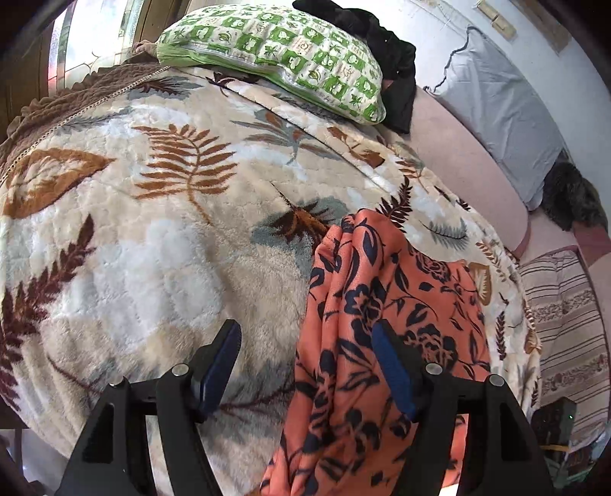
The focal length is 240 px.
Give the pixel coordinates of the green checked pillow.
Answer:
[274,50]

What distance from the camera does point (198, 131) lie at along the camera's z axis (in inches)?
9.58

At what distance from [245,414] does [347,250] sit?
0.14 m

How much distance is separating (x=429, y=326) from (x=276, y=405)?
0.465ft

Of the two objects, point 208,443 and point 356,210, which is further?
point 356,210

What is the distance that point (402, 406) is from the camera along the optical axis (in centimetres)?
6.7

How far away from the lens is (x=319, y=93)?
362 millimetres

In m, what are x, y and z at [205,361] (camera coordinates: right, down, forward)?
(-0.037, 0.037, 0.077)

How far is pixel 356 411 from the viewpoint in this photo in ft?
0.40

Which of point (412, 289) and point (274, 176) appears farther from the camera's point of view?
point (274, 176)

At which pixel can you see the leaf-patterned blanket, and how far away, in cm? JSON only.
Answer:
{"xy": [152, 237], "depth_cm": 14.5}

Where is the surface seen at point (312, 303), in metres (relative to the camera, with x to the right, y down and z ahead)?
(0.006, 0.032, 0.176)

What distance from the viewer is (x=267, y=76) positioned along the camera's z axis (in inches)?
13.75

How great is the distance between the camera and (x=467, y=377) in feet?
0.54

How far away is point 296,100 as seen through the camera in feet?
1.29

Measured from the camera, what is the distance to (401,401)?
0.07 m

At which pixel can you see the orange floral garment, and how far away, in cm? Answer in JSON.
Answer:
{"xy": [386, 305], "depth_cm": 17.5}

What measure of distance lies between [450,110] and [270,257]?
0.73 metres

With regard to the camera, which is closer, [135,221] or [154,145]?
[135,221]

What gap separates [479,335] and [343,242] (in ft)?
0.63
